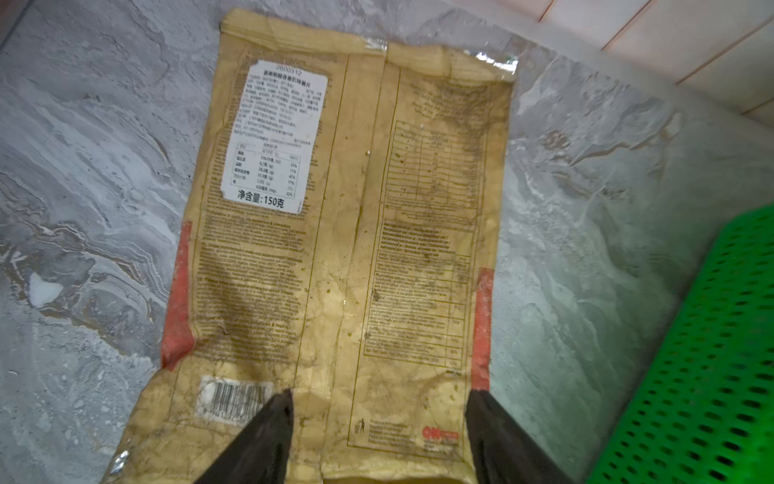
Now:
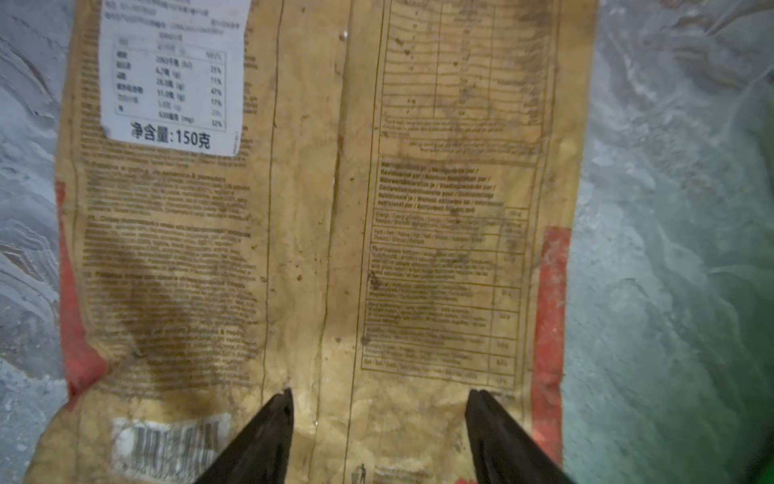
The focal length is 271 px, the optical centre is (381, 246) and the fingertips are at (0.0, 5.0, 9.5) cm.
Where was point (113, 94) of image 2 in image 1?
[231, 173]
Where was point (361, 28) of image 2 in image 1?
[377, 149]
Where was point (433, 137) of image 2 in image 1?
[415, 210]
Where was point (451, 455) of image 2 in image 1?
[421, 411]
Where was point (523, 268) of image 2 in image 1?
[467, 291]
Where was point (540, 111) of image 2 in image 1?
[476, 202]
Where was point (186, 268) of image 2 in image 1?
[256, 280]
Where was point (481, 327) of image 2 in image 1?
[441, 328]
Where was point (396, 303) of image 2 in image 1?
[388, 310]
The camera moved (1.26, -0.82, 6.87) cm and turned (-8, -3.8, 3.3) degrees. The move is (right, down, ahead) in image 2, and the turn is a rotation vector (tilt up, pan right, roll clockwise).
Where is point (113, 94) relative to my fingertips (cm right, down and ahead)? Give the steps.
In image 1: (231, 173)
Lens distortion: small
Corrected for the turn = (231, 173) rotated by (8, 3.8, -3.3) degrees = (242, 143)
Shift in x = 242 − 113 = 129 px
Pixels from centre = 242 − 381 = -139 px
Depth = (focal length × move right − pixels from centre × move ahead) / shift = (271 × 1.26 − (-139) × 6.87) / 129 = (341.46 − (-954.93)) / 129 = 1296.39 / 129 = 10.0 cm
Right of the camera ≈ -9.9 cm
Down from the camera ≈ -5.2 cm
Offset = (right, down, depth) − fingertips = (-9.9, -5.2, 10.0) − (0.0, 5.0, 9.5) = (-9.9, -10.2, 0.5) cm
Between the fingers? no
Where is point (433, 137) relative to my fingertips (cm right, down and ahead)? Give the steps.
In image 1: (415, 210)
Lens distortion: small
Corrected for the turn = (415, 210) rotated by (8, 3.8, -3.3) degrees = (431, 167)
Shift in y = 167 − 137 = 30 px
Pixels from centre = 167 − 246 = -79 px
Depth = (focal length × move down − pixels from centre × move ahead) / shift = (271 × (-0.82) − (-79) × 6.87) / 30 = (-222.22 − (-542.73)) / 30 = 320.51 / 30 = 10.7 cm
Right of the camera ≈ 2.1 cm
Down from the camera ≈ -4.0 cm
Offset = (right, down, depth) − fingertips = (2.1, -4.0, 10.7) − (0.0, 5.0, 9.5) = (2.1, -9.0, 1.2) cm
Between the fingers? no
